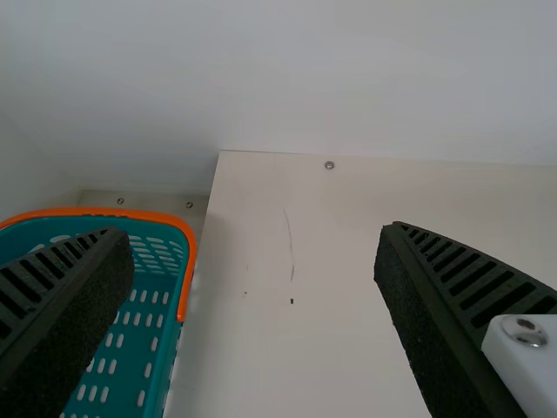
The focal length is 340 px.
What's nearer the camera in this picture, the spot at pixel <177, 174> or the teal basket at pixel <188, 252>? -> teal basket at pixel <188, 252>
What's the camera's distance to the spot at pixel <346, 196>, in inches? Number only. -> 19.1
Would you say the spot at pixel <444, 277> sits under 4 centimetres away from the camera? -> No
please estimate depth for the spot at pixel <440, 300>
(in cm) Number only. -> 8.1
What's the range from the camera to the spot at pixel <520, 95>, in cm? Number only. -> 39.4
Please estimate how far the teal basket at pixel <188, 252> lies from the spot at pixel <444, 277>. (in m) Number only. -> 0.331
